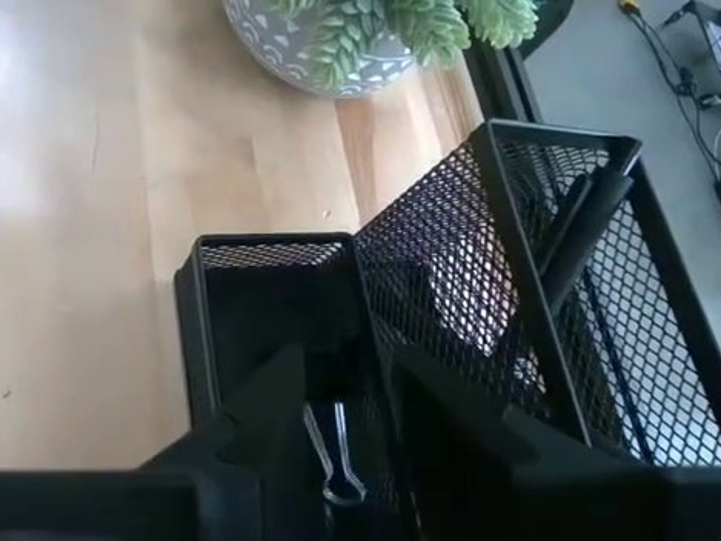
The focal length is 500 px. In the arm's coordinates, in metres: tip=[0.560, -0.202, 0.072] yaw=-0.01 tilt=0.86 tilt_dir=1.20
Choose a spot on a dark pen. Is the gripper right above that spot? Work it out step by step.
Dark pen: pixel (575, 231)
Spot straight below the gripper: (261, 411)
Offset right in the picture ≈ 0.056 m
Offset up in the picture ≈ 0.036 m
Picture right, in the arm's axes = (cos(yaw), sin(yaw)) = (cos(-0.01), sin(-0.01)) = (1.000, -0.010)
Picture up, in the arm's axes = (-sin(yaw), cos(yaw)) = (0.010, 1.000)
Move = offset right · picture right + offset up · picture up = 0.056 · (1.000, -0.010) + 0.036 · (0.010, 1.000) = (0.056, 0.035) m
Target = tip + move = (0.560, -0.202) + (0.056, 0.035) = (0.616, -0.167) m
Distance to move = √(0.056² + 0.035²) = 0.066 m
Lined up (within 0.02 m)? 0.066 ≥ 0.02, so no
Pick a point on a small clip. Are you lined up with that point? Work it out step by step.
Small clip: pixel (335, 446)
Spot straight below the gripper: (261, 411)
Offset right in the picture ≈ 0.019 m
Offset up in the picture ≈ -0.013 m
Picture right, in the arm's axes = (cos(yaw), sin(yaw)) = (cos(-0.01), sin(-0.01)) = (1.000, -0.010)
Picture up, in the arm's axes = (-sin(yaw), cos(yaw)) = (0.010, 1.000)
Move = offset right · picture right + offset up · picture up = 0.019 · (1.000, -0.010) + (-0.013) · (0.010, 1.000) = (0.019, -0.013) m
Target = tip + move = (0.560, -0.202) + (0.019, -0.013) = (0.579, -0.215) m
Distance to move = √(0.019² + (-0.013)²) = 0.023 m
Lined up (within 0.02 m)? 0.023 ≥ 0.02, so no
